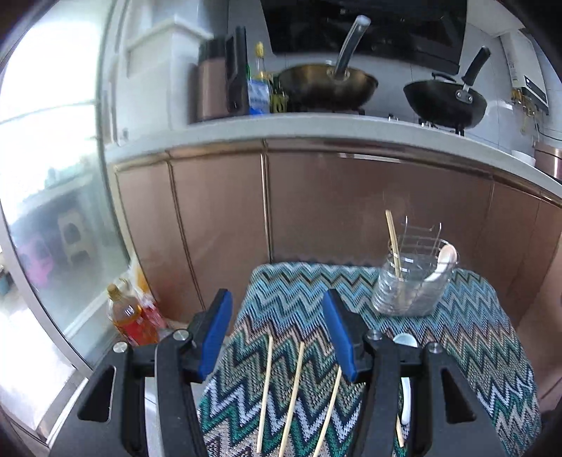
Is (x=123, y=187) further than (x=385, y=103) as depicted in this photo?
No

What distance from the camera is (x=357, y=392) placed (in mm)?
228

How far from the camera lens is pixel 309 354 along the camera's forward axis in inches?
11.79

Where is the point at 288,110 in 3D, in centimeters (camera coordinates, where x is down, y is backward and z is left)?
(-52.7, -79.6, -4.1)

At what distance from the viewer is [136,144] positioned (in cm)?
47.3

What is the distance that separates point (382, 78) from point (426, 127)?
649mm

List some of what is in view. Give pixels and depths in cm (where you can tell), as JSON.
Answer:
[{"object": "glass door", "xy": [53, 176]}, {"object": "zigzag-cloth table", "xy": [292, 299], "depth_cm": 41.4}, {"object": "clear utensil holder", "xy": [413, 281]}, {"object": "white spoon", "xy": [444, 262], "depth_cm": 28.3}]

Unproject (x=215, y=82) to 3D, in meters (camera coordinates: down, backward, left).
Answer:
(-0.380, -0.417, 0.156)

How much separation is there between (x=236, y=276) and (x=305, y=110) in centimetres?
60.7

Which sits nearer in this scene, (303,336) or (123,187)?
(303,336)

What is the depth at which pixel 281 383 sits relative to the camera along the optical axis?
256 millimetres

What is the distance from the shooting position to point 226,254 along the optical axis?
0.579 m

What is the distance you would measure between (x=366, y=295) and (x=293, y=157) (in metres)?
0.323

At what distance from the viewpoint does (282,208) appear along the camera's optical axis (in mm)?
483

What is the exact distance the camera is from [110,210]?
762mm

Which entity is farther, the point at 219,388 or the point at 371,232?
the point at 371,232

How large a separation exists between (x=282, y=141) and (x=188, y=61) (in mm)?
387

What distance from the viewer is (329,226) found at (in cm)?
47.8
